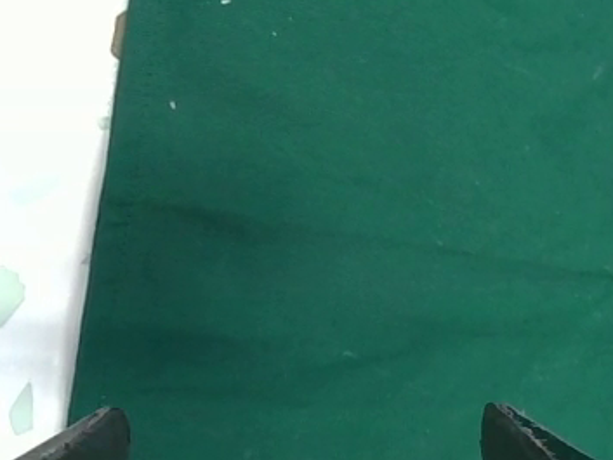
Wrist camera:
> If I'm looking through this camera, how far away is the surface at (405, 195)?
22 centimeters
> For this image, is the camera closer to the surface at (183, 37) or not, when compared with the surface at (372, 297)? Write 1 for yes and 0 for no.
1
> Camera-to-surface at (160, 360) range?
20 centimeters
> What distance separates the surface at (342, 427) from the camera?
22 centimeters
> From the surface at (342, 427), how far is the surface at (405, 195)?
8 centimeters
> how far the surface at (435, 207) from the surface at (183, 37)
9 centimeters
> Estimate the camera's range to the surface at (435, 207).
22 centimeters
